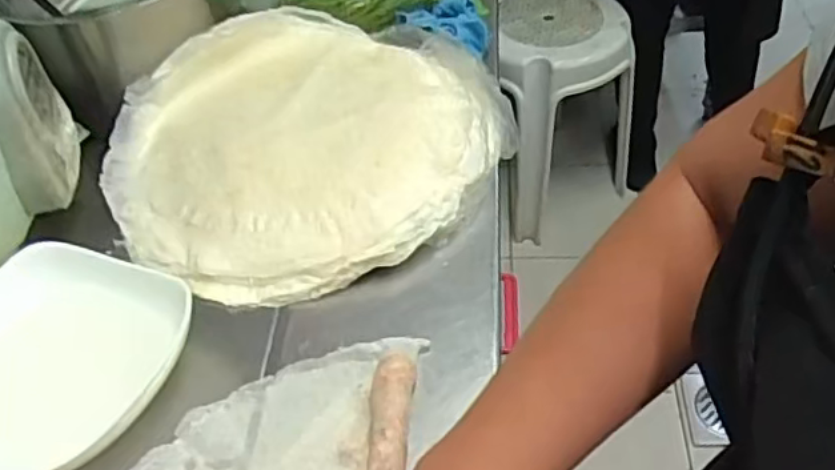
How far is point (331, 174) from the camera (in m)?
0.557
